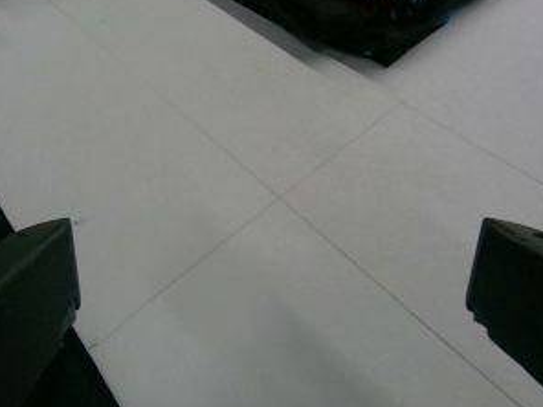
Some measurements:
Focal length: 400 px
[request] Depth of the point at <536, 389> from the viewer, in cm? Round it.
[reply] The point at <536, 389> sits about 15 cm away.
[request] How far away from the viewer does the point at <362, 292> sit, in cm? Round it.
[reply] I'd say 17 cm.
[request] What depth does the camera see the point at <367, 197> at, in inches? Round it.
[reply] It's about 8 in away.
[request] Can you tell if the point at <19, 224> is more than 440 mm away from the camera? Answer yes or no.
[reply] no
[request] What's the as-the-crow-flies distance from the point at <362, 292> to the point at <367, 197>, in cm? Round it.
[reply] ~5 cm
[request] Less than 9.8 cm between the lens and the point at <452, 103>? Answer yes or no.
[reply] no
